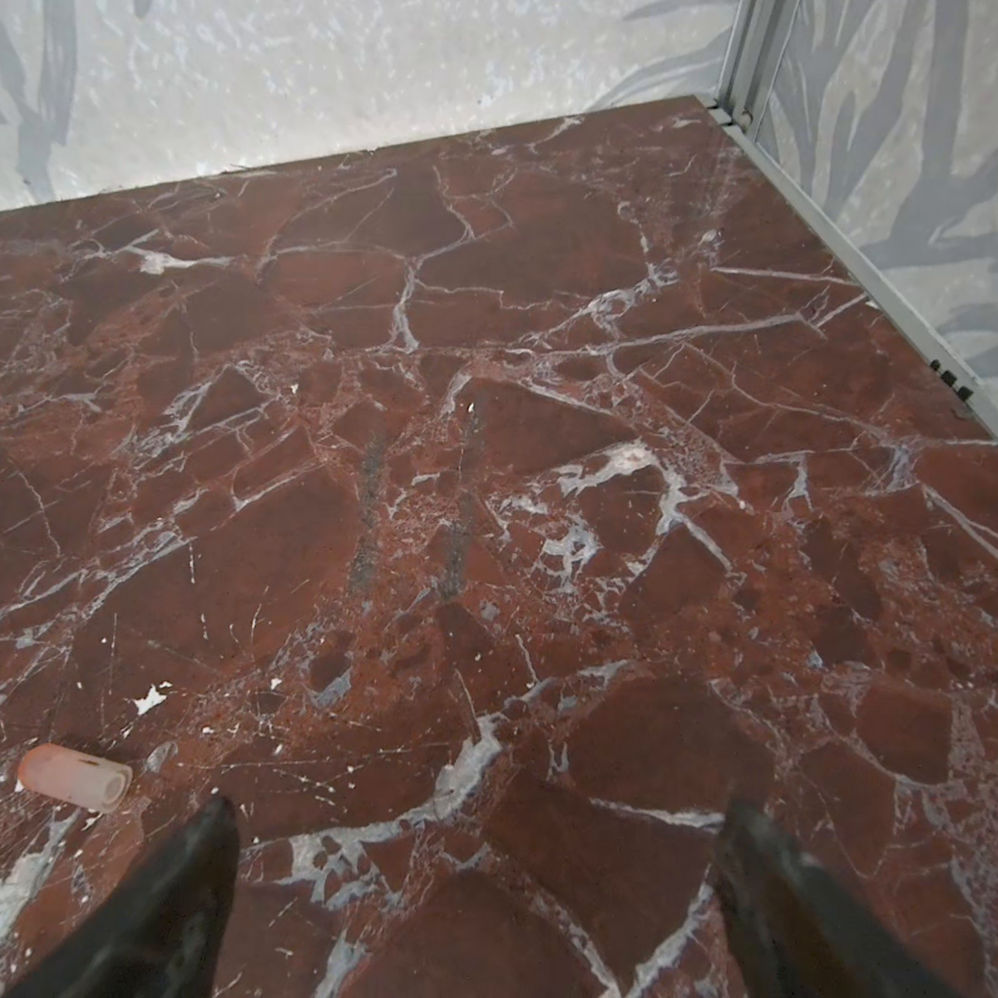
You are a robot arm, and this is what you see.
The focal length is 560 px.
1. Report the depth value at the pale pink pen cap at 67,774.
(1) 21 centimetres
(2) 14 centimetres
1
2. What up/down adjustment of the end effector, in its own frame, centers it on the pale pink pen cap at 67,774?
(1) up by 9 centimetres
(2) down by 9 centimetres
2
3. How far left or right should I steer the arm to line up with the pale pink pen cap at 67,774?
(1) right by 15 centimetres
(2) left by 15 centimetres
2
